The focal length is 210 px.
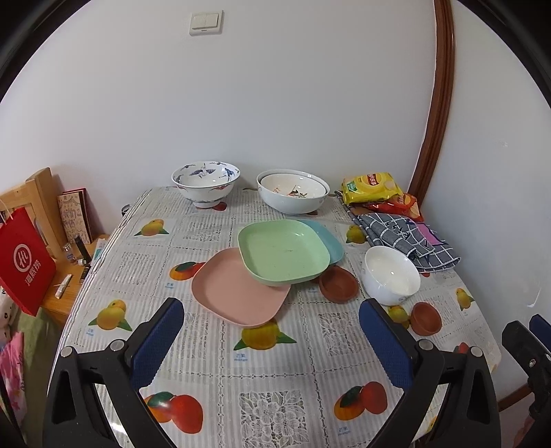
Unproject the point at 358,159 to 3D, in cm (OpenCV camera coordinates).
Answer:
(29.2, -27.2, 63.5)

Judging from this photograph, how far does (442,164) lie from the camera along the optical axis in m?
0.555

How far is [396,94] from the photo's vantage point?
49.2 centimetres

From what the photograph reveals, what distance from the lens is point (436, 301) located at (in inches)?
13.53

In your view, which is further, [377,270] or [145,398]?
[377,270]

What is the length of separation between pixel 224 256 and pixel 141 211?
0.306m

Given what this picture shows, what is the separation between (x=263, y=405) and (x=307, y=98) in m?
0.694

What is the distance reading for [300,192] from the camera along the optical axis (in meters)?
0.615

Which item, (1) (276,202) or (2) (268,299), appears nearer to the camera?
(2) (268,299)

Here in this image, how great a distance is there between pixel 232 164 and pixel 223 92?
22.3cm

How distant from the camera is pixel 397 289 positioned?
344mm

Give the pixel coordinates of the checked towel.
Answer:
[410,241]

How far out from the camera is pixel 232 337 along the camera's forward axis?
0.273 meters

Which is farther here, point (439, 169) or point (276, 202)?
point (439, 169)

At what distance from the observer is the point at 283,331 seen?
290mm

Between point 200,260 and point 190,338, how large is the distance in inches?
6.21

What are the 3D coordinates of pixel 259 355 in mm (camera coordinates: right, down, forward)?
(-17, 155, 254)

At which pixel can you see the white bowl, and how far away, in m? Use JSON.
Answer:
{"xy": [392, 275], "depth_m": 0.365}

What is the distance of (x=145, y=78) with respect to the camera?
15.59 inches

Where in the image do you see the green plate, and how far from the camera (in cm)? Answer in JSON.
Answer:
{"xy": [283, 252], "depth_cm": 37.2}

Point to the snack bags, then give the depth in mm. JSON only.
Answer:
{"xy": [374, 188], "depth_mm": 556}
